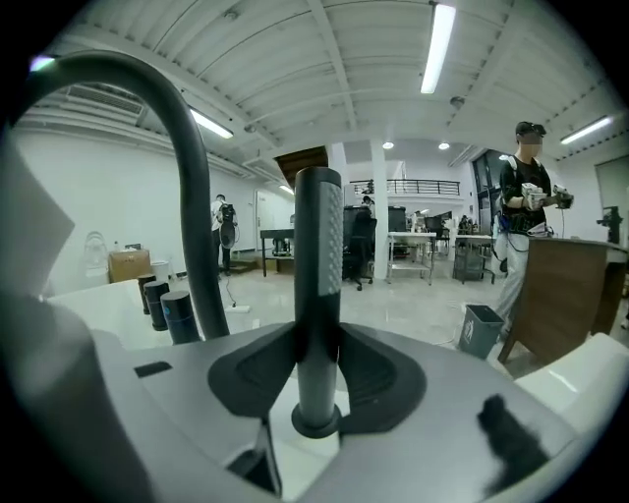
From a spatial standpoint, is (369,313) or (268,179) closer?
(369,313)

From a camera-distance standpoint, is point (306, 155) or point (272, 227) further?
point (272, 227)

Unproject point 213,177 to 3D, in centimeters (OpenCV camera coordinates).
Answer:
(-261.9, -187.1, 312.1)

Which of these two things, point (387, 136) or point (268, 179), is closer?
point (387, 136)

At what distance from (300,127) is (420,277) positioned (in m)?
3.71

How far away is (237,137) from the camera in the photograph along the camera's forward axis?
2487 millimetres

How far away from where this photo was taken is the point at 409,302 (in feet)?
5.04

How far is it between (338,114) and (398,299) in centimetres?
312.9

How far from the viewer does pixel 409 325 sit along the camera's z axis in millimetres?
1093

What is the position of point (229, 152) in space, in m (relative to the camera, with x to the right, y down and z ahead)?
(-2.177, -2.447, 3.007)

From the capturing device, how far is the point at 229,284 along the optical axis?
2254 mm

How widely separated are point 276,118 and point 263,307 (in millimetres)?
3128

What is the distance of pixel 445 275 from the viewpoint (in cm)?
235.5

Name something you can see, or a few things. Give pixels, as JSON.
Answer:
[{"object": "black arched spout", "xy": [193, 162]}]

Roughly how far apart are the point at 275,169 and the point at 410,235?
157.14 inches

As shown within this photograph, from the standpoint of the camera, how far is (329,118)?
87.39 inches

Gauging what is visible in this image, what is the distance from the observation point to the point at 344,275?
2403mm

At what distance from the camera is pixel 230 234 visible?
2.47m
